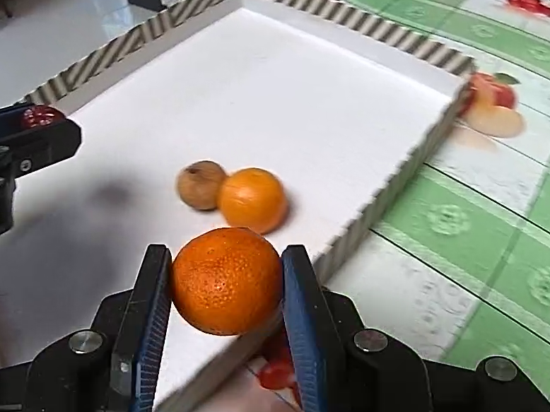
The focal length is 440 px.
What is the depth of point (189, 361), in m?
0.182
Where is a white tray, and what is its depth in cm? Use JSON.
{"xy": [290, 82], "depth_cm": 31.0}
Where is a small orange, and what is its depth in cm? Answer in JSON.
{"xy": [227, 273], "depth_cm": 10.6}
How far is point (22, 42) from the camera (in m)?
2.457
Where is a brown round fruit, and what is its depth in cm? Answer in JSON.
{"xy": [200, 181], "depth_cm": 23.0}
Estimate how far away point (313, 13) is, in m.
0.335
